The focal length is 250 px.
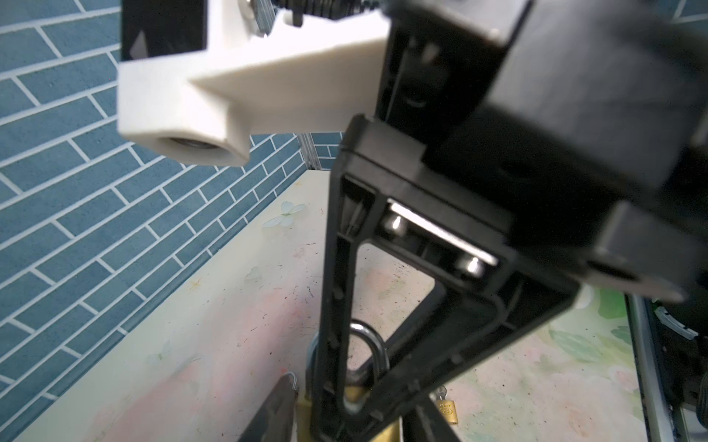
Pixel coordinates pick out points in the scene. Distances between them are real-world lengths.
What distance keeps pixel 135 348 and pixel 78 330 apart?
0.335 feet

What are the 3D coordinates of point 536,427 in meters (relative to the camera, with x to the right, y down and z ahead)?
(0.192, 0.173, 0.246)

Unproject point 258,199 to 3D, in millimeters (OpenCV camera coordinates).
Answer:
(-246, -112, 707)

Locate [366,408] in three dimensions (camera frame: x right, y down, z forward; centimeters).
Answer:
(0.7, 4.9, 7.8)

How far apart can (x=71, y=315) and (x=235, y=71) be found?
0.59 m

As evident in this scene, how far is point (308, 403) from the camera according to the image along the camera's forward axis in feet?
0.29

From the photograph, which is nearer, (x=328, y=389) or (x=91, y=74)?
(x=328, y=389)

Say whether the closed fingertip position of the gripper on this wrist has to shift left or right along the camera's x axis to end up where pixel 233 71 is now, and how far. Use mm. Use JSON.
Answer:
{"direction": "left", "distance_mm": 31}

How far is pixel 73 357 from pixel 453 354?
65.9 cm

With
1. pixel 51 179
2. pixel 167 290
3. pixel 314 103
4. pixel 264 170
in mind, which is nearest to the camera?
pixel 314 103

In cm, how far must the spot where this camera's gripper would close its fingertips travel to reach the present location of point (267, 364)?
31.4

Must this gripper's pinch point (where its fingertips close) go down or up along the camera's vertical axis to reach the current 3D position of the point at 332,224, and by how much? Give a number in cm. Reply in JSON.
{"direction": "up", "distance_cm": 5.5}

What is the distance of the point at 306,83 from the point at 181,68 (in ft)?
0.12

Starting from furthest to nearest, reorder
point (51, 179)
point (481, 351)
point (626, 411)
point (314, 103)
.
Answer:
point (51, 179), point (626, 411), point (314, 103), point (481, 351)

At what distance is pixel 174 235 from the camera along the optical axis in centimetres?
54.1

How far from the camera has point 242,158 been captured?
3.77 inches

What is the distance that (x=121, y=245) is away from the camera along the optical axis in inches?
18.52

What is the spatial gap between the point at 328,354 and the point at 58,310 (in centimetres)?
59.0

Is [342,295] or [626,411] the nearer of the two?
[342,295]

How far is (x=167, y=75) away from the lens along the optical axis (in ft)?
0.24

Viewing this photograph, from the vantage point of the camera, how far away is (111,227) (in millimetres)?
452

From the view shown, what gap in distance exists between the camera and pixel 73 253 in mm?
417

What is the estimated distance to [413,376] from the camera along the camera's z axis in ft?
0.24

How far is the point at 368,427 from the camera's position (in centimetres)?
7.8

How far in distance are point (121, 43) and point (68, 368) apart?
2.036ft

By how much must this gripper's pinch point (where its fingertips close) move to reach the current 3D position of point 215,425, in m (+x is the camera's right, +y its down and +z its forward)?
(-0.167, 0.171, 0.228)

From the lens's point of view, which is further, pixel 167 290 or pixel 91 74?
pixel 167 290
